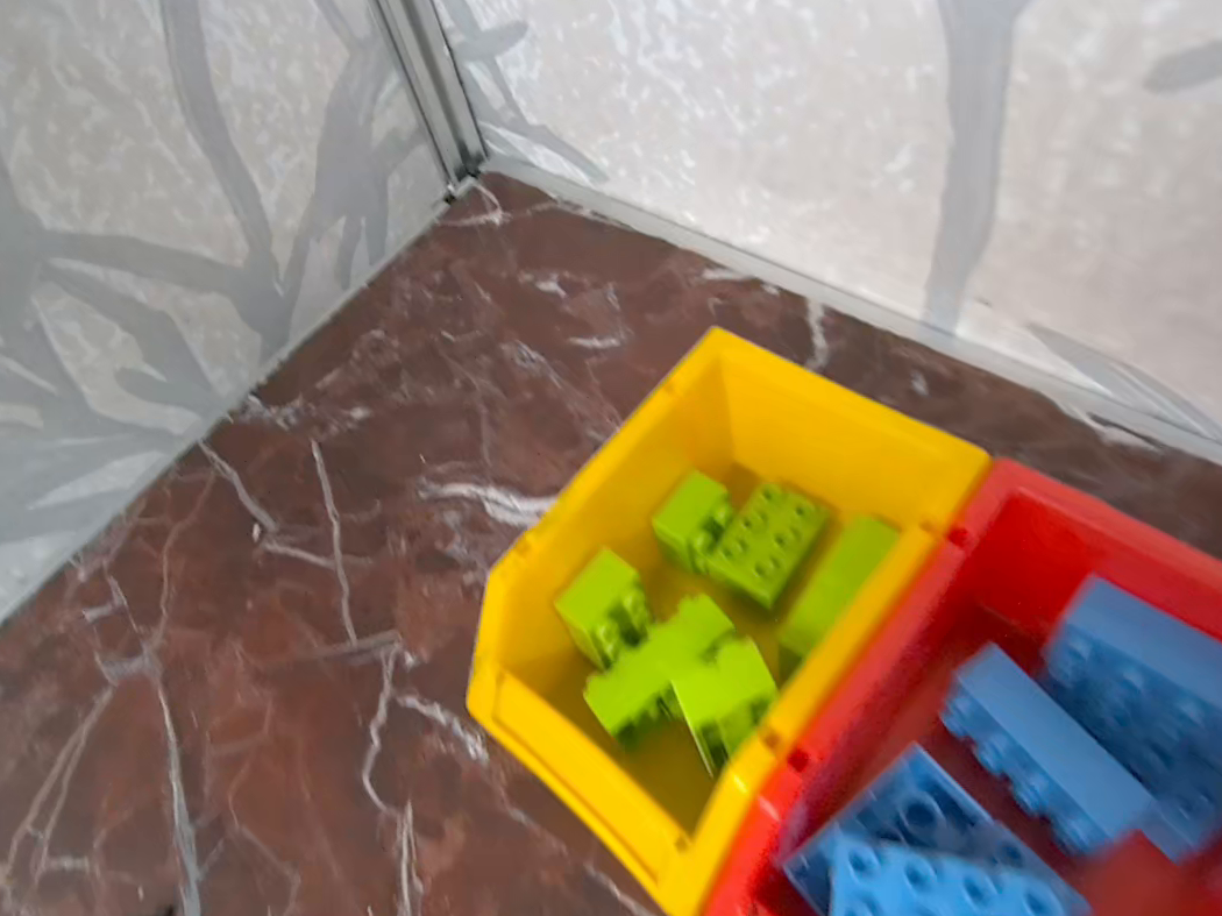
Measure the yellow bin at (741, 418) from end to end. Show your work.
True size ≈ 18.1 cm
Opposite edges: (562, 797), (827, 382)
Apparent size = √((827 − 562)² + (797 − 382)²) = 492 px
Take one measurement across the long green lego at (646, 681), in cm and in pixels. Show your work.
True size ≈ 6.4 cm
Opposite edges: (599, 720), (727, 616)
Apparent size = √((727 − 599)² + (720 − 616)²) = 165 px
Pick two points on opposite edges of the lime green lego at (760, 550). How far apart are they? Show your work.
True size ≈ 5.0 cm
Opposite edges: (737, 590), (796, 492)
Apparent size = √((796 − 737)² + (590 − 492)²) = 114 px
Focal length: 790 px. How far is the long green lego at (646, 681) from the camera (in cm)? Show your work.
Distance from the camera = focal length × true size / apparent size = 790 × 6.4 / 165 = 30.6 cm
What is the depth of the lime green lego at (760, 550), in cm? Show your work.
Distance from the camera = focal length × true size / apparent size = 790 × 5.0 / 114 = 34.6 cm
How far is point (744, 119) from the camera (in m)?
0.428
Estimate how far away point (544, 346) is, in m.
0.474
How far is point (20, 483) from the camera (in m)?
0.536
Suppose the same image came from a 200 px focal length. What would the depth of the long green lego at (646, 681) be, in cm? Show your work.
Distance from the camera = focal length × true size / apparent size = 200 × 6.4 / 165 = 7.8 cm
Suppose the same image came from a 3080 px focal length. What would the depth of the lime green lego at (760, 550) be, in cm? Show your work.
Distance from the camera = focal length × true size / apparent size = 3080 × 5.0 / 114 = 135.1 cm
